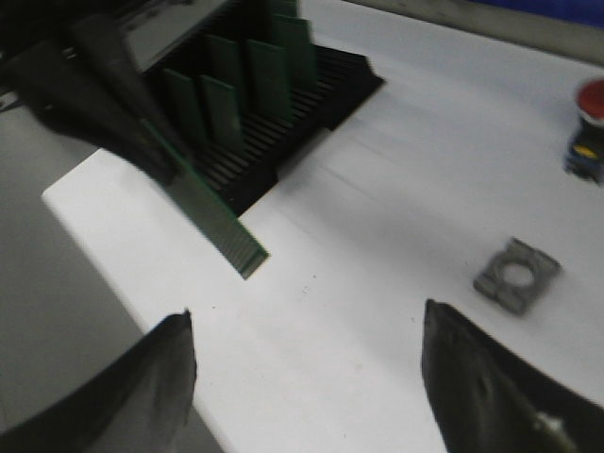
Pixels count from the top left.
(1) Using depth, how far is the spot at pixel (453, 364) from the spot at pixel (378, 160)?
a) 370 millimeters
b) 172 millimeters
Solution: a
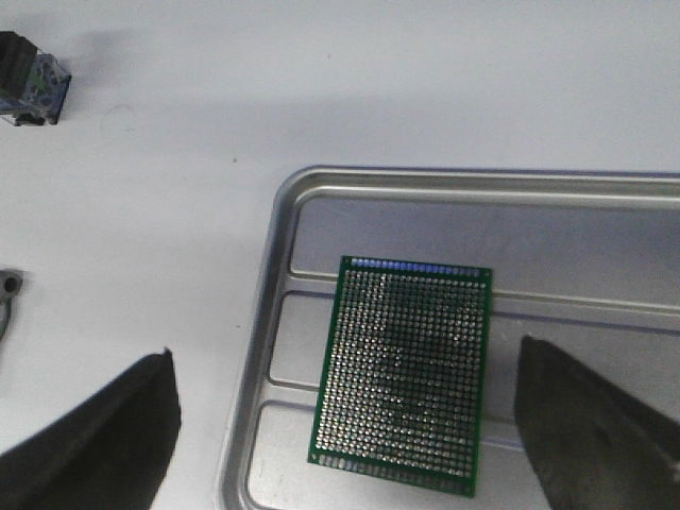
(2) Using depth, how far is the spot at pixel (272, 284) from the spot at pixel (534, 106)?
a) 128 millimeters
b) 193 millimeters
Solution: a
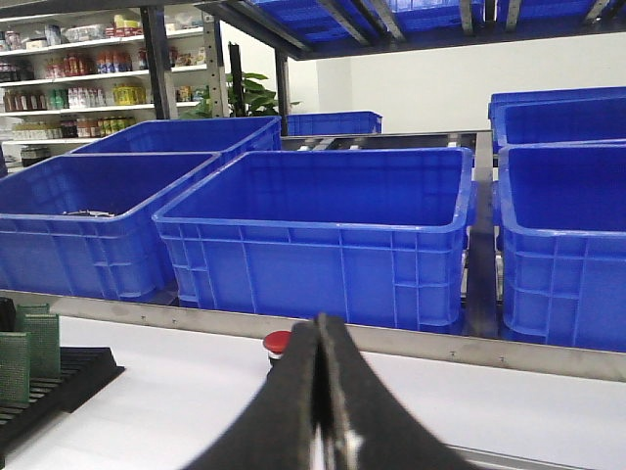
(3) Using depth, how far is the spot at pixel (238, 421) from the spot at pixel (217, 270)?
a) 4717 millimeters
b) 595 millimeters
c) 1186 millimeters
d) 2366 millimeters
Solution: b
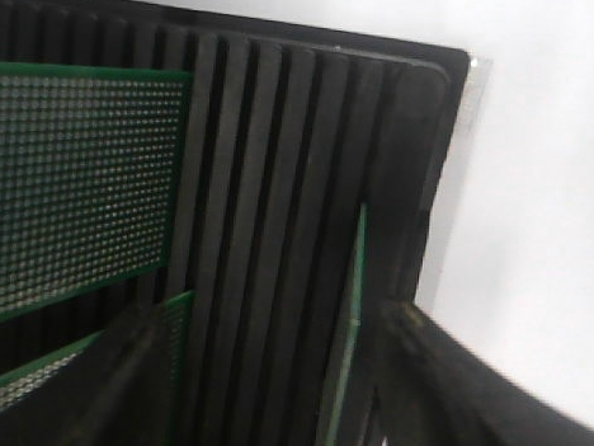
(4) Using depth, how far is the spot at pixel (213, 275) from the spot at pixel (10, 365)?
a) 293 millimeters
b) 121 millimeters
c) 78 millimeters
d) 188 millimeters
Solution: c
